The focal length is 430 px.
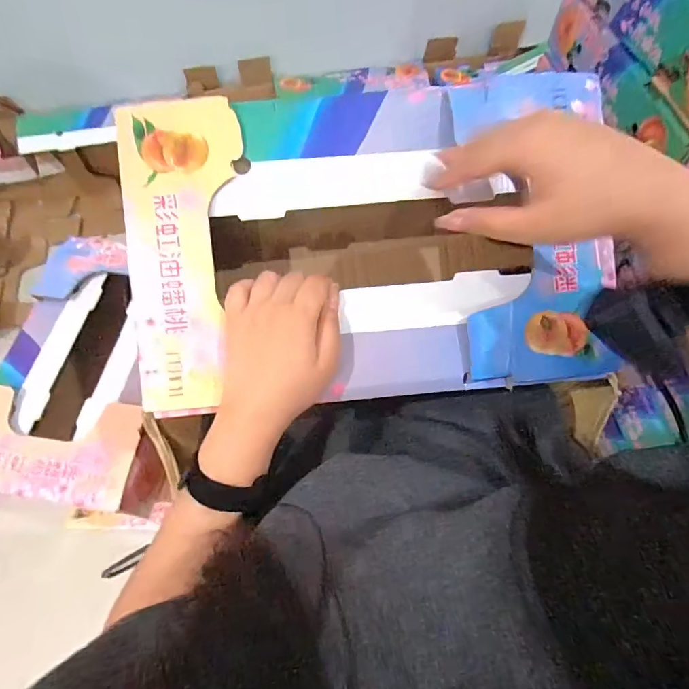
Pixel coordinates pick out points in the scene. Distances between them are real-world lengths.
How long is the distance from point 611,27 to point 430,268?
0.52 metres

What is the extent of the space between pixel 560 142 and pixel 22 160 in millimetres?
1364

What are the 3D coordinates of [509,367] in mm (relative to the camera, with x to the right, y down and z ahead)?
(137, 19, 359)

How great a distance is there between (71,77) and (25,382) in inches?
64.61

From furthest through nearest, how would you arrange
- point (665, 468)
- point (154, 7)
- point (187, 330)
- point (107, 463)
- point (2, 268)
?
point (154, 7), point (2, 268), point (107, 463), point (187, 330), point (665, 468)

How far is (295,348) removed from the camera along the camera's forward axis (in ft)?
1.06

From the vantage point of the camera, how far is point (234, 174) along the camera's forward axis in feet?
1.16

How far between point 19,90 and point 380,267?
189.4cm

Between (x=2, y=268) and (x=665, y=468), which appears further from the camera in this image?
(x=2, y=268)

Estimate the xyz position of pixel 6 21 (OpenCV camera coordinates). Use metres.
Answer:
(-1.170, -1.118, 1.505)

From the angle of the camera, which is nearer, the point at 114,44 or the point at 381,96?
the point at 381,96

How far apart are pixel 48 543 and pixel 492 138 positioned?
44.39 inches

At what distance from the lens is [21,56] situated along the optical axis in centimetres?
156.3

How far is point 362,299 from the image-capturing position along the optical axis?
0.36m

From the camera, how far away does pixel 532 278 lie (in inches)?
14.14

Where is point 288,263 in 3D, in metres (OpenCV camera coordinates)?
(-0.057, -0.082, 0.441)

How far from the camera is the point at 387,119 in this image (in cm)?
36.0

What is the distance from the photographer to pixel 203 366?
356 mm

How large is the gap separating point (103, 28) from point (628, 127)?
1911 millimetres

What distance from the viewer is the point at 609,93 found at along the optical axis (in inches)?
25.44

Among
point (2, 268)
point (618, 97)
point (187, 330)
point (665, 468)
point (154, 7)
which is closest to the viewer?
point (665, 468)

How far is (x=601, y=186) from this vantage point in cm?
23.9
